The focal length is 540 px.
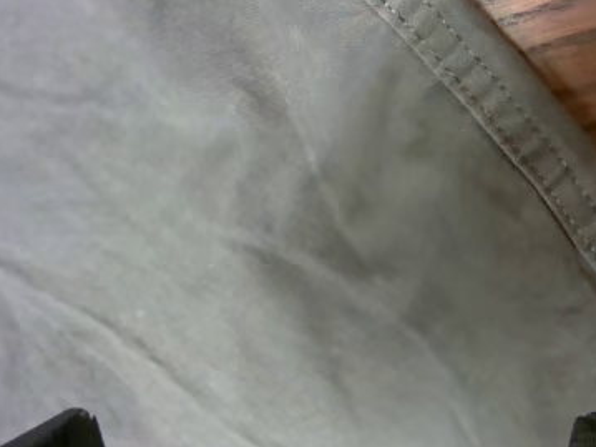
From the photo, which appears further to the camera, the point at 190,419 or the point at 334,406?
the point at 190,419

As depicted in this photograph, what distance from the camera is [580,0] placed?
11.9 centimetres

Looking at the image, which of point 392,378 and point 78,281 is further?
point 78,281

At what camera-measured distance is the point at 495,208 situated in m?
0.14

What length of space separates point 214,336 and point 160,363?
0.107ft

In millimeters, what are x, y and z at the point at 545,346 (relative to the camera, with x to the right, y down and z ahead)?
(73, 36, 153)

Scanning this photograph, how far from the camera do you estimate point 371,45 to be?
0.14 m

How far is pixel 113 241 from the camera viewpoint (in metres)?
0.20

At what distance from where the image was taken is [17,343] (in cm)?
24.7

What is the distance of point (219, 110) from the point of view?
0.16 m

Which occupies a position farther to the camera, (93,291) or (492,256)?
(93,291)

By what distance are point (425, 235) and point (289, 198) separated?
0.140ft

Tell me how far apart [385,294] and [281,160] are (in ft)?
0.17

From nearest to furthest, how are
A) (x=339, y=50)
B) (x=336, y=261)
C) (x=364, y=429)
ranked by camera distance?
(x=339, y=50) → (x=336, y=261) → (x=364, y=429)

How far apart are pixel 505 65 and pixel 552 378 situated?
93 millimetres

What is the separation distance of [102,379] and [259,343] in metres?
0.09

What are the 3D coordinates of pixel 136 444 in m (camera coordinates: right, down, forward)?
(-0.072, 0.100, 0.243)

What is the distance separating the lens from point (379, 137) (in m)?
0.15

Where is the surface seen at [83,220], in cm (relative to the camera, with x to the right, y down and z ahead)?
(-7.8, -0.1, 20.2)

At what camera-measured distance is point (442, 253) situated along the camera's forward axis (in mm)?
155

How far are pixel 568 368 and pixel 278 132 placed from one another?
0.11m

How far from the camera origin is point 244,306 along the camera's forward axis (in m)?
0.19

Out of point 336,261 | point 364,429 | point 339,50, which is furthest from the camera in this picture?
point 364,429
